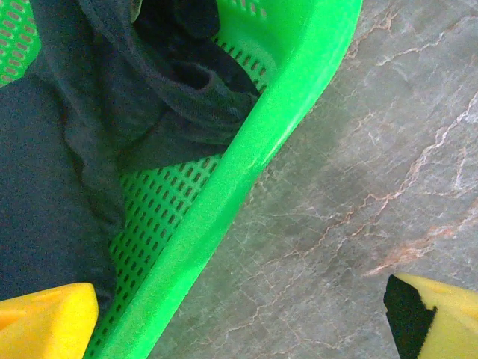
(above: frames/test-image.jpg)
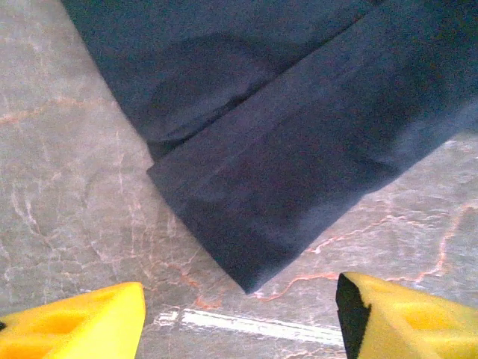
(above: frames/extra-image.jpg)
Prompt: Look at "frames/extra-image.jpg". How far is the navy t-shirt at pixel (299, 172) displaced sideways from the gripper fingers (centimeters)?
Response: It's 3.3 centimeters to the right.

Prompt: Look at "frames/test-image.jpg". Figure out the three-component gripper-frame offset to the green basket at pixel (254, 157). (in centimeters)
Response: About 0.5 centimeters to the right, 3.7 centimeters up and 2.1 centimeters forward.

